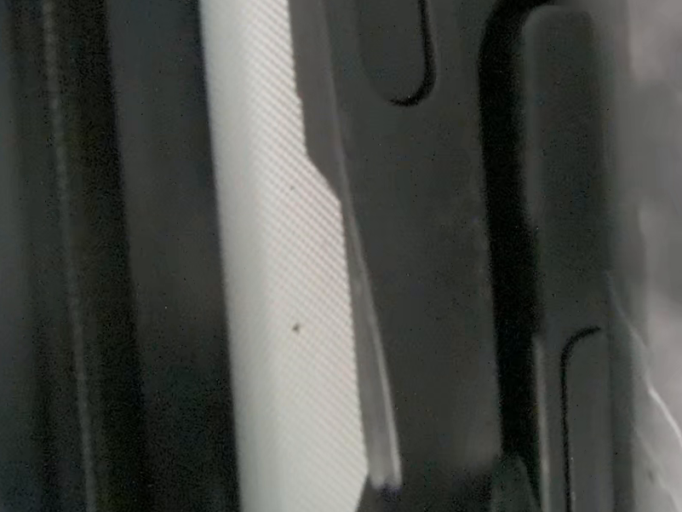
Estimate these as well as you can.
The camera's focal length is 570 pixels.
Q1. Let me know the depth of point (412, 65). Use centimeters. A rough figure will do. Don't use digits.
A1. eight centimetres

Q2. Of the two, point (627, 442) and point (125, 224), which one is farther back?
A2. point (627, 442)

Q3. What distance separates point (341, 109) from the camera, in centimeters? A rough figure will do. Don't use digits.
A3. seven centimetres

Q4. Find the distance between point (3, 374) and the camera. Use centimeters. A rough figure will do. Don't use digits.
A4. eight centimetres

Q5. From where this photo was taken, how far away is point (182, 505), in centimeters? A rough figure will do. Don't use digits.
A5. nine centimetres

Q6. need distance point (182, 505) to point (323, 244)
Use centimeters. A rough figure will do. Don't use digits.
A6. four centimetres

Q7. In this picture, how far from the camera is point (323, 244), in centimeters? A rough figure will do. Don't use digits.
A7. eight centimetres

